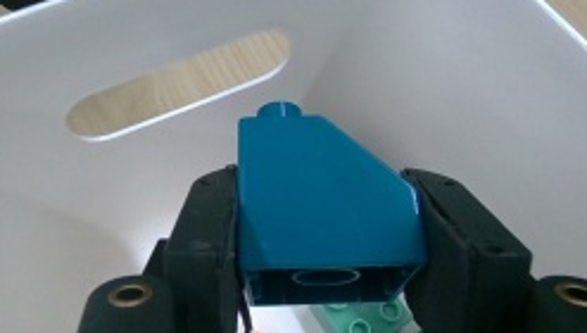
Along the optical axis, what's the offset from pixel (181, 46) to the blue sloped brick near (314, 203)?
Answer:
-68 mm
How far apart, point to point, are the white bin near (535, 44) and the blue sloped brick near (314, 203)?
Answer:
86 mm
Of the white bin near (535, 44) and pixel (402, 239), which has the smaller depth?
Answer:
pixel (402, 239)
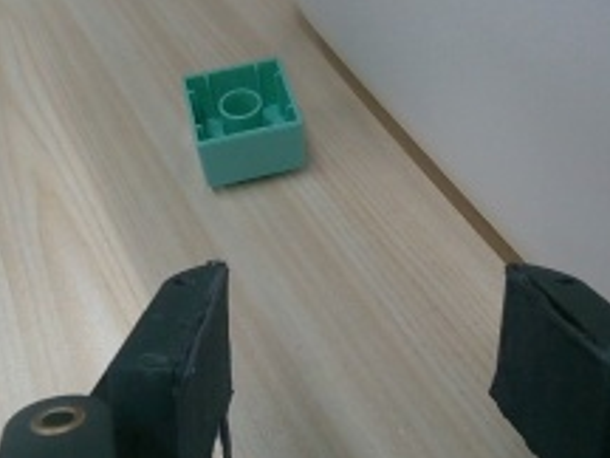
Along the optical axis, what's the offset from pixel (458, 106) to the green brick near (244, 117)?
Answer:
29 mm
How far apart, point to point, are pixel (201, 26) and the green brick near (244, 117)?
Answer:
80 mm
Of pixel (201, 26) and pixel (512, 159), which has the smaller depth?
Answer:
pixel (512, 159)
